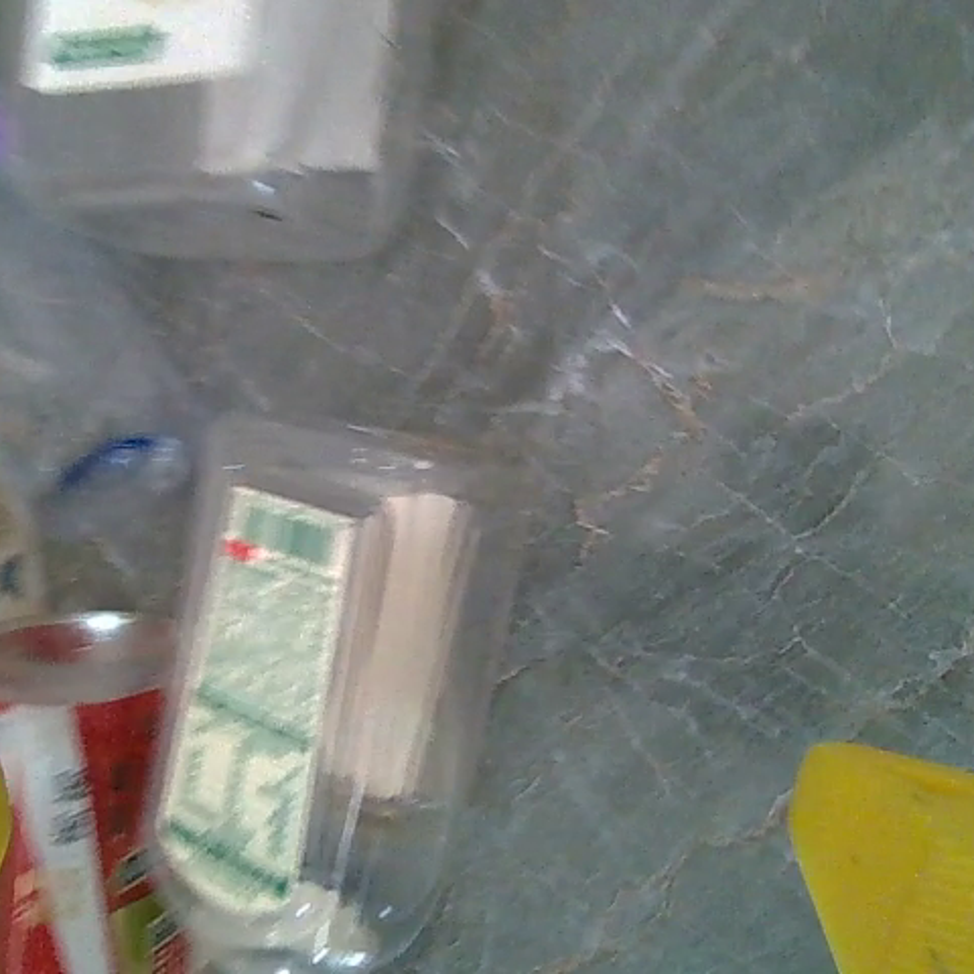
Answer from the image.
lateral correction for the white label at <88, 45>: Left.
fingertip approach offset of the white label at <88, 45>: 12.4 cm.
